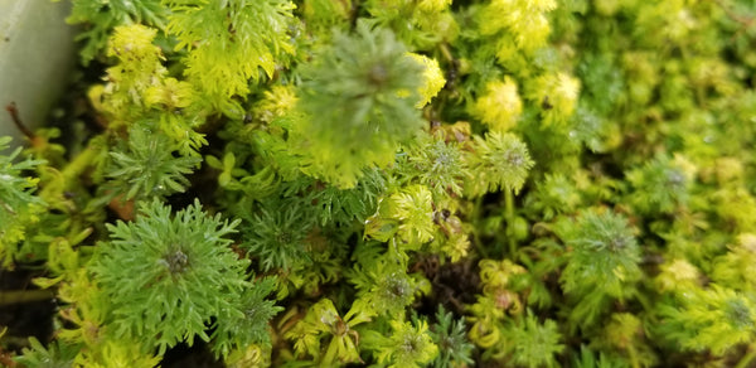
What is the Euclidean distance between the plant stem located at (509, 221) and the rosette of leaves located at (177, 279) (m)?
0.108 metres
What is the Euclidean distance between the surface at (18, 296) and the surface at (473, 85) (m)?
0.145 metres
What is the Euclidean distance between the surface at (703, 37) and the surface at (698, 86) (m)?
0.017 metres
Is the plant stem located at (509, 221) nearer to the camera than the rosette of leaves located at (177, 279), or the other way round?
the rosette of leaves
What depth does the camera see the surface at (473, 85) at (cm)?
22.0 centimetres
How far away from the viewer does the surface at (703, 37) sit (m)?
0.256 metres
